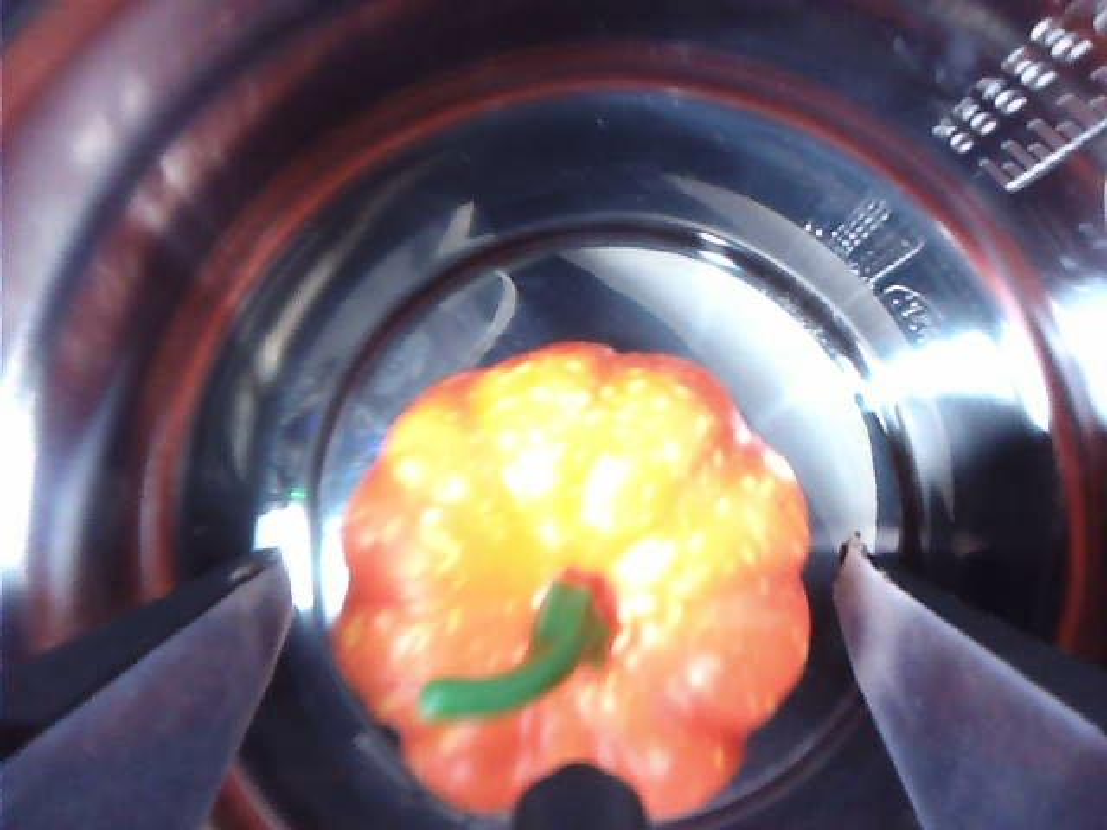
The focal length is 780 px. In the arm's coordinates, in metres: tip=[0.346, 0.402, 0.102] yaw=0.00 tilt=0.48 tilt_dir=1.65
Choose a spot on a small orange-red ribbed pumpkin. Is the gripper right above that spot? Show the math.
Small orange-red ribbed pumpkin: at (582, 664)
Where the gripper would land: (566, 563)
Error right in the picture ~ 0.004 m
Error up in the picture ~ -0.011 m
Picture right, in the arm's axes = (cos(yaw), sin(yaw)) = (cos(0.00), sin(0.00)) = (1.000, 0.000)
Picture up, in the arm's axes = (-sin(yaw), cos(yaw)) = (0.000, 1.000)
Move = error right * picture right + error up * picture up = 0.004 * (1.000, 0.000) + (-0.011) * (0.000, 1.000) = (0.004, -0.011) m
New position = tip + move = (0.346, 0.402) + (0.004, -0.011) = (0.350, 0.391) m
Distance to move = sqrt(0.004**2 + (-0.011)**2) = 0.012 m
Lined up (within 0.02 m)? 0.012 < 0.02, so yes
